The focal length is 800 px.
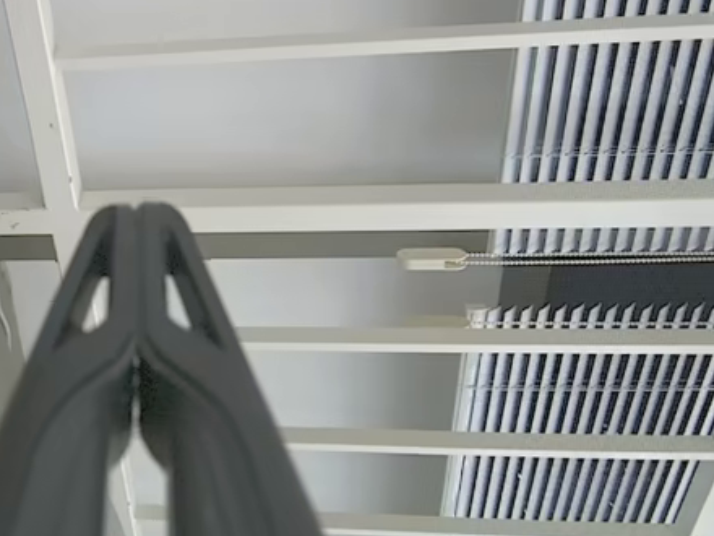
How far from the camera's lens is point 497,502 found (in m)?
1.318

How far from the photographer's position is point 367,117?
1.129 meters

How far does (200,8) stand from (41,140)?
0.309m

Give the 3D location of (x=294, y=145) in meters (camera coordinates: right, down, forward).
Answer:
(-0.084, -0.173, 1.145)

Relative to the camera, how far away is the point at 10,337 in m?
1.177

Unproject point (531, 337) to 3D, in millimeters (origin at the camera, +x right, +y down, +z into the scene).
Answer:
(205, 82, 1107)

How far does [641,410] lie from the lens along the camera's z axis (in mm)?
1227

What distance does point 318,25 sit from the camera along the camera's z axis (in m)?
1.038

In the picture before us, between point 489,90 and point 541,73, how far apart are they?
0.198 metres

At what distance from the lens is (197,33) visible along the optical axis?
1.022 m

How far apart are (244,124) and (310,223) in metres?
0.257

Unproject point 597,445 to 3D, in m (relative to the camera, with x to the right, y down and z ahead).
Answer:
(0.304, 0.231, 1.220)

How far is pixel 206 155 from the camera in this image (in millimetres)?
1137

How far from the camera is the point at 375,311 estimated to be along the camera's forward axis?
125.3cm

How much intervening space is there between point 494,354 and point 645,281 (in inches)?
7.87

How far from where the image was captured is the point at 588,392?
120.6 centimetres
